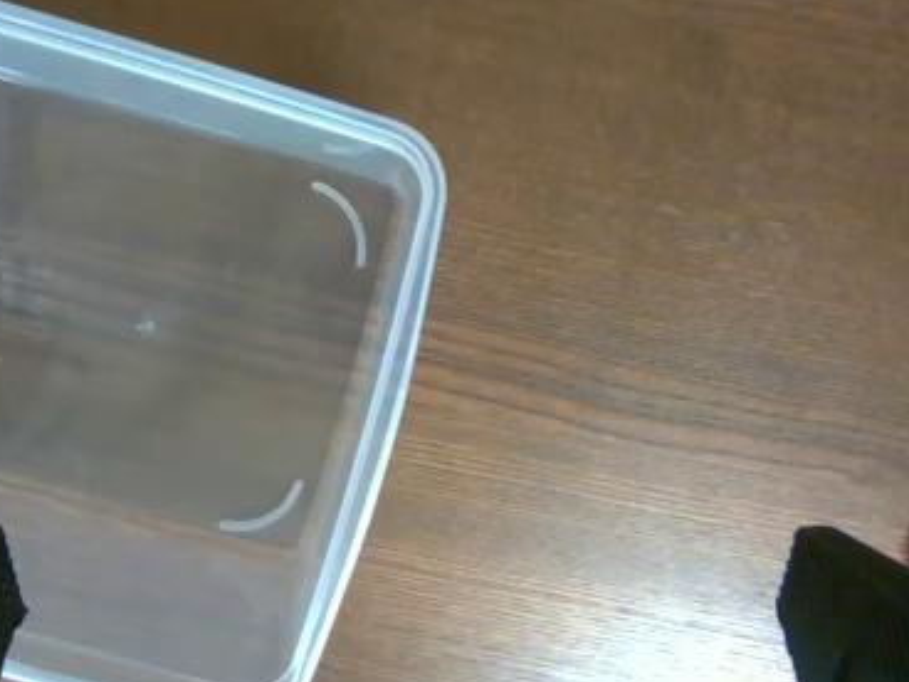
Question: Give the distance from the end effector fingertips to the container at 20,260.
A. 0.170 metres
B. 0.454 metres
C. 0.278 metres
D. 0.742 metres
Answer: C

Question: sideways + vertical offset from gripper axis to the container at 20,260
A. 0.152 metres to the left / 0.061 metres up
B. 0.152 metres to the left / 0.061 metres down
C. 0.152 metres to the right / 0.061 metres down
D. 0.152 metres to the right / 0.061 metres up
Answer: B

